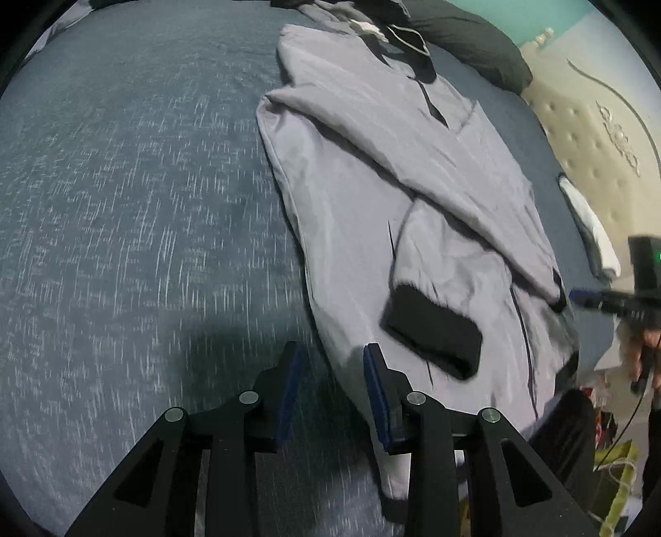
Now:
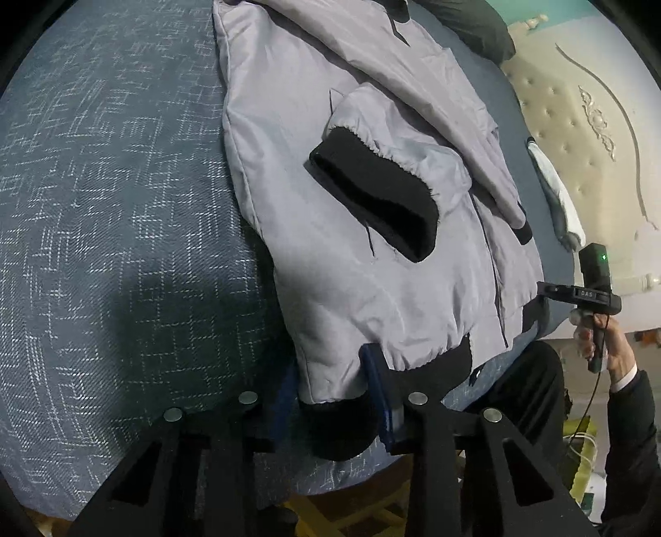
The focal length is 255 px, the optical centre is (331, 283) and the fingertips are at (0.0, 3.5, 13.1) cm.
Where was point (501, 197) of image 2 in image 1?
[539, 285]
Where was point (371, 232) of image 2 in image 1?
[430, 366]
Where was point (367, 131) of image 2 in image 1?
[427, 280]
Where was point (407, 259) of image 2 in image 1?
[457, 379]
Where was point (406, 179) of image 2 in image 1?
[458, 324]
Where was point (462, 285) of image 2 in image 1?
[498, 389]
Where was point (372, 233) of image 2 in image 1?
[431, 366]
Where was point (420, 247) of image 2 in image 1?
[468, 376]
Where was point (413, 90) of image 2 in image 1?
[460, 203]
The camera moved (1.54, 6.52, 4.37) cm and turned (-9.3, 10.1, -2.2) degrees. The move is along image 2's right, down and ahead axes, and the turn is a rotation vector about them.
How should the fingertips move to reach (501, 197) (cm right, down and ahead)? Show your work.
Match in image 1: (539, 285)
Lens distortion: too large to triangulate
Depth by eye ≈ 23.7 cm
Right of the camera ≈ 19.8 cm
Down from the camera ≈ -10.1 cm
From the fingertips = (right, down, depth) − fingertips = (19.8, -10.1, 23.7) − (0.0, 3.5, 13.1) = (19.8, -13.6, 10.6) cm
Between the fingers? no
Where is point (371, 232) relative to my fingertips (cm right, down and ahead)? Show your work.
Match in image 1: (430, 366)
Lens distortion: too large to triangulate
Depth by eye ≈ 14.3 cm
Right of the camera = (x − centre x) × depth / focal length = (371 − 331) × 14.3 / 255 = 2.2 cm
Down from the camera = (y − centre y) × depth / focal length = (232 − 283) × 14.3 / 255 = -2.9 cm
From the fingertips = (right, down, depth) − fingertips = (2.2, -2.9, 14.3) − (0.0, 3.5, 13.1) = (2.2, -6.4, 1.2) cm
Between the fingers? no
